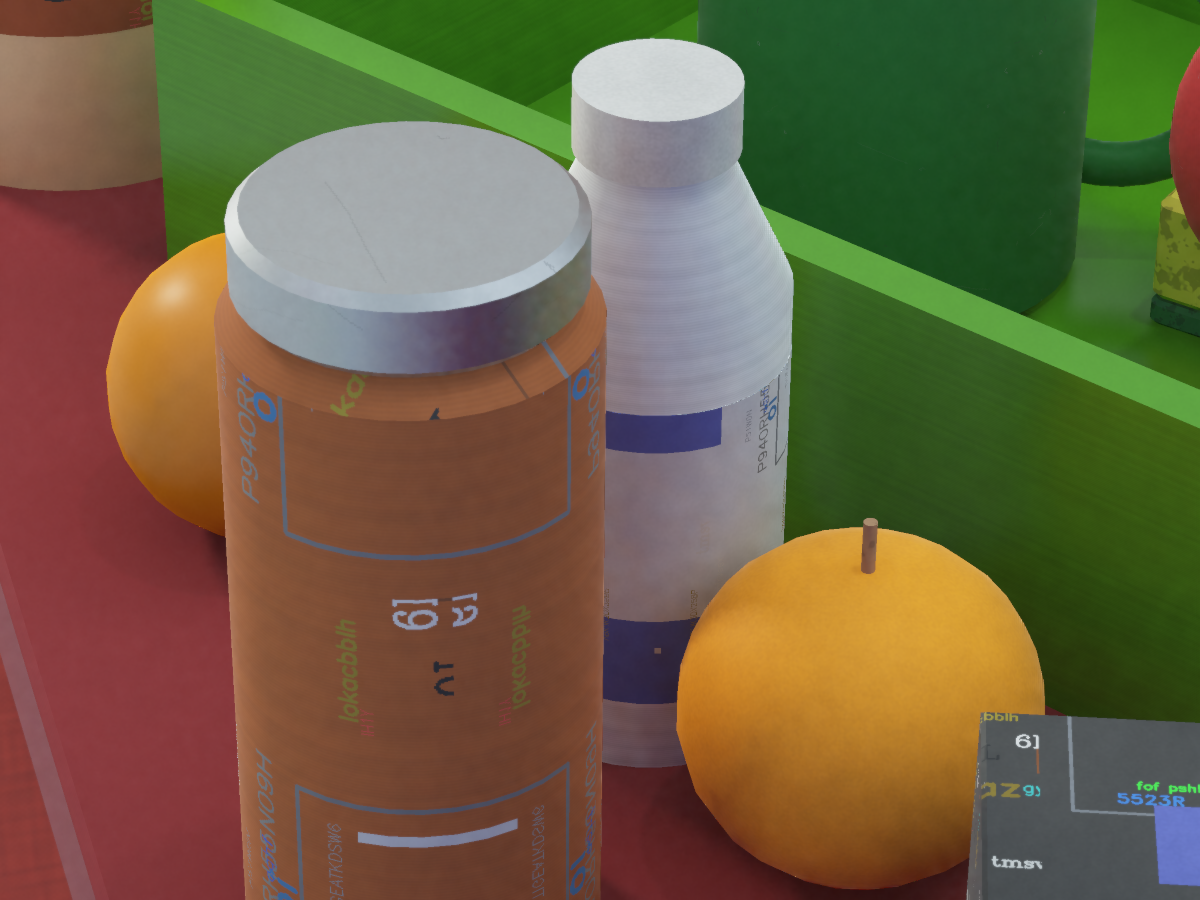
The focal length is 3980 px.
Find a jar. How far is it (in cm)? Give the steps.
Pixel: (415, 518)
Edges: (224, 510), (604, 510)
Size in the image = 604 - 224 = 380 px
Real size: about 6.1 cm
Distance = focal length * real size / size in the image = 3980 * 6.1 / 380 = 63.9 cm
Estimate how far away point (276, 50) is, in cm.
82.6
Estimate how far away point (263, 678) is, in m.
0.65
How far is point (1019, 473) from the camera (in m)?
0.74
